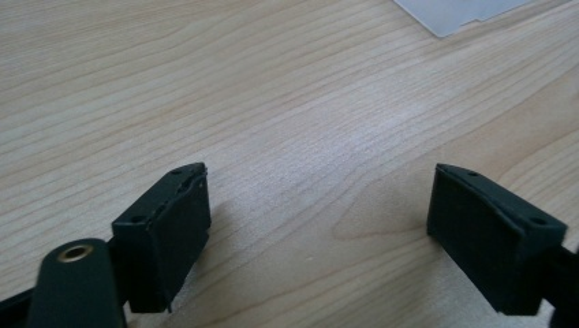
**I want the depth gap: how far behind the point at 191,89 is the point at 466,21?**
Approx. 22 mm

